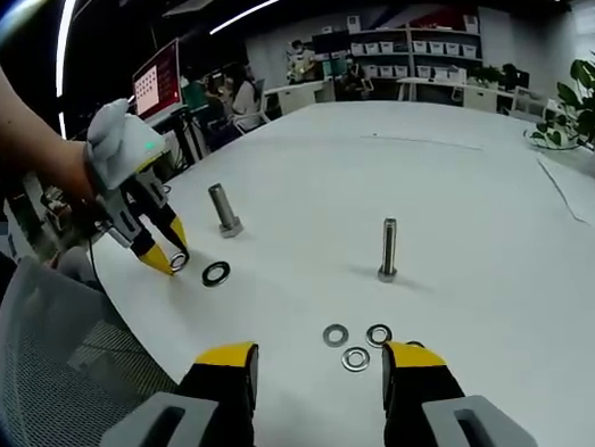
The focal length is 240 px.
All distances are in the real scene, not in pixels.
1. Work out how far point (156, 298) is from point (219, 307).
9.6 centimetres
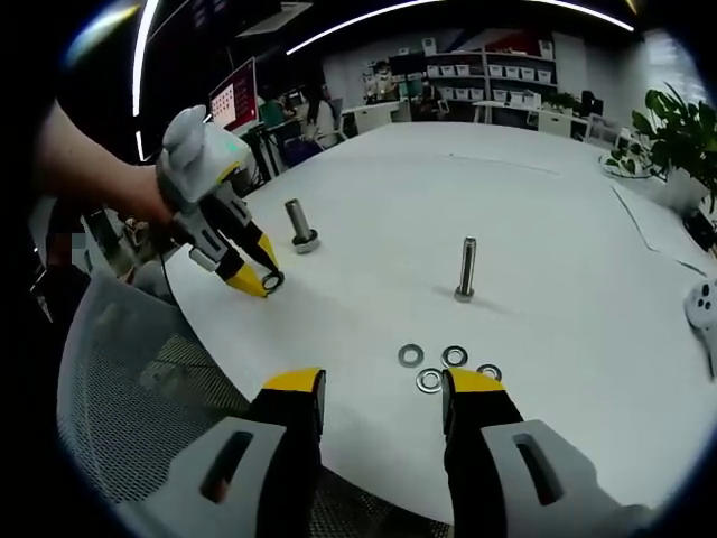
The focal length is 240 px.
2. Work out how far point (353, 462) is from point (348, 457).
0.4 centimetres
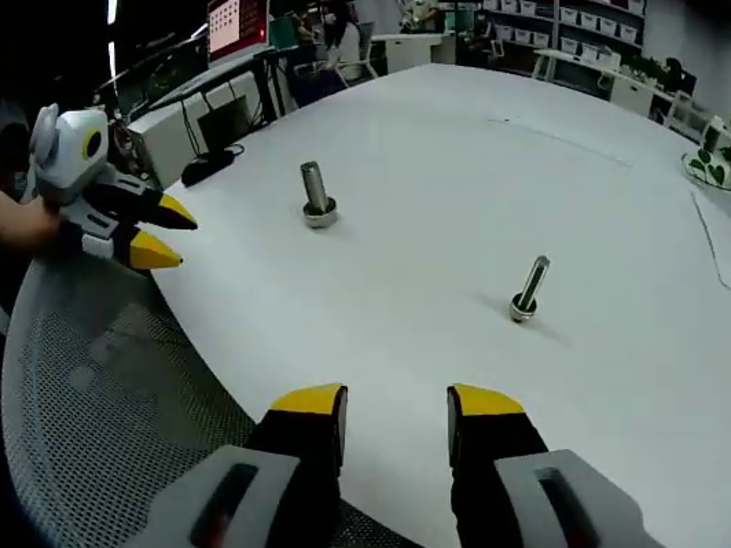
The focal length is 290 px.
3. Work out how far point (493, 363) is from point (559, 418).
6.3 centimetres
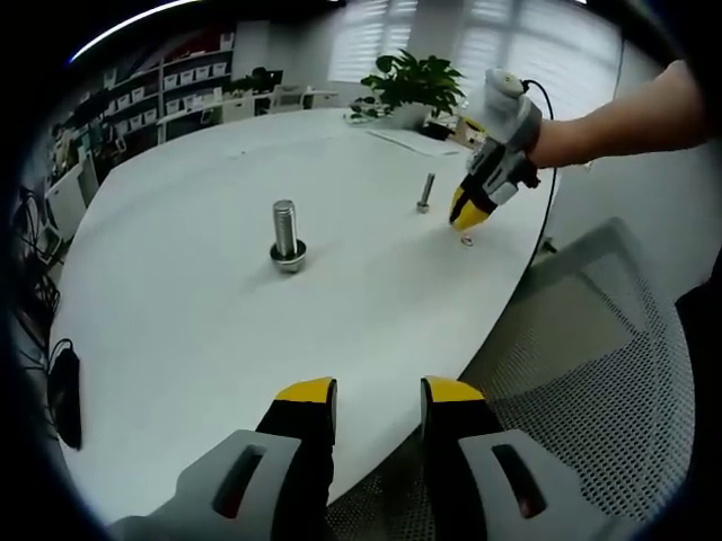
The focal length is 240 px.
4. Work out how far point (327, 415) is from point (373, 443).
7.8 centimetres
